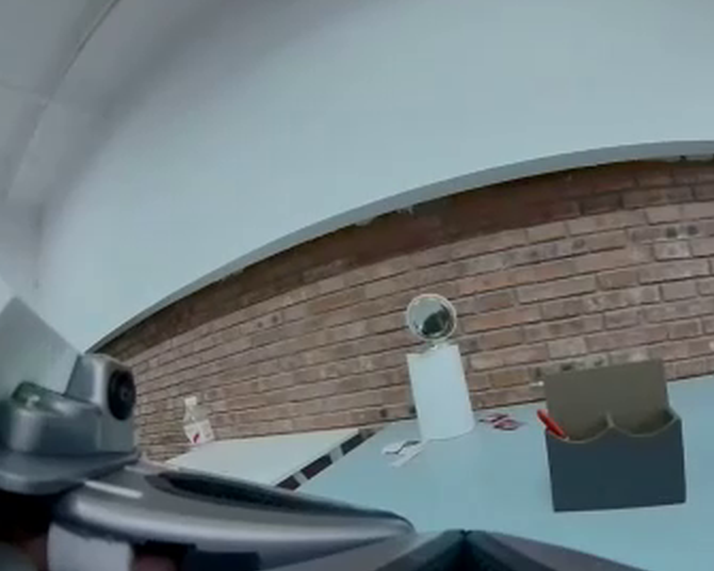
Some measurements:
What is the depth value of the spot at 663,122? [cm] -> 58.7 cm
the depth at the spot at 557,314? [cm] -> 77.3 cm
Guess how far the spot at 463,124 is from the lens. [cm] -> 84.7 cm
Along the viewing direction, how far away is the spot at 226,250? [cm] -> 123.4 cm
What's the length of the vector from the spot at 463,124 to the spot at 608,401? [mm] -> 807 mm
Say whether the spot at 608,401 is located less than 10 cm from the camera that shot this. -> no
